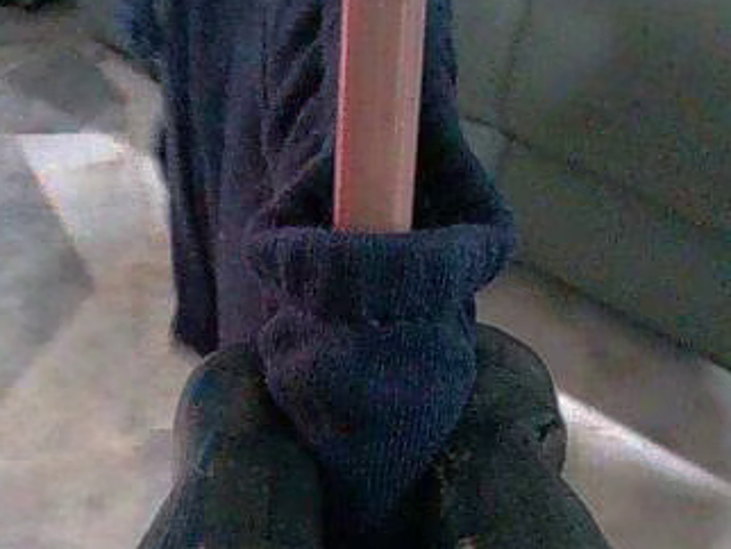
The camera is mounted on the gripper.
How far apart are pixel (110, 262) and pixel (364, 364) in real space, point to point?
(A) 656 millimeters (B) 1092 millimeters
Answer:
(B)
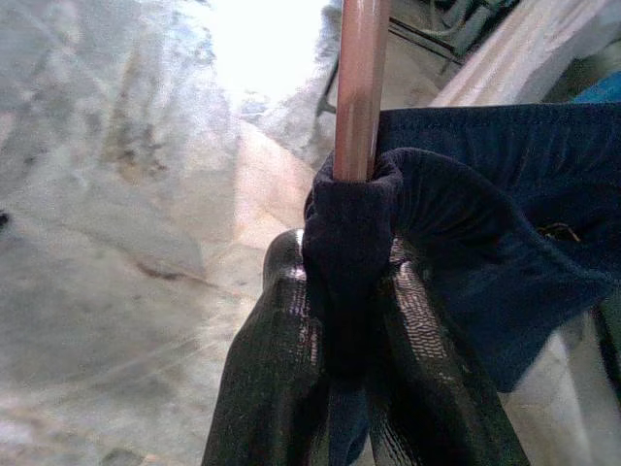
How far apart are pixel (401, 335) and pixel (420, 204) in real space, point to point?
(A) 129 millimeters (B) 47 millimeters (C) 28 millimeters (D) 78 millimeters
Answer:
(B)
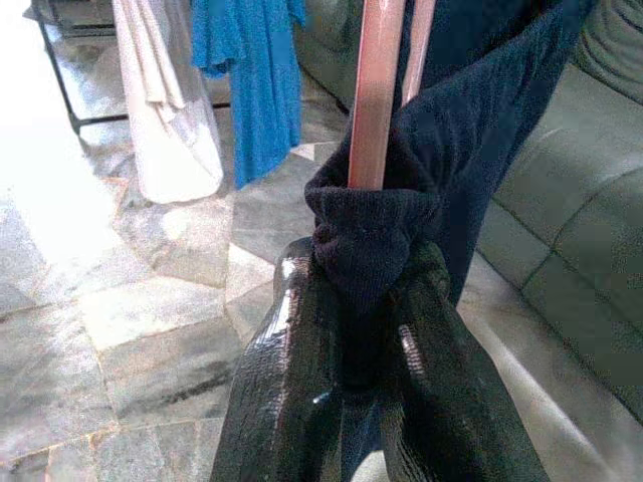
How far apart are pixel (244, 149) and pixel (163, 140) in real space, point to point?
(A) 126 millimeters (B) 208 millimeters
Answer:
(B)
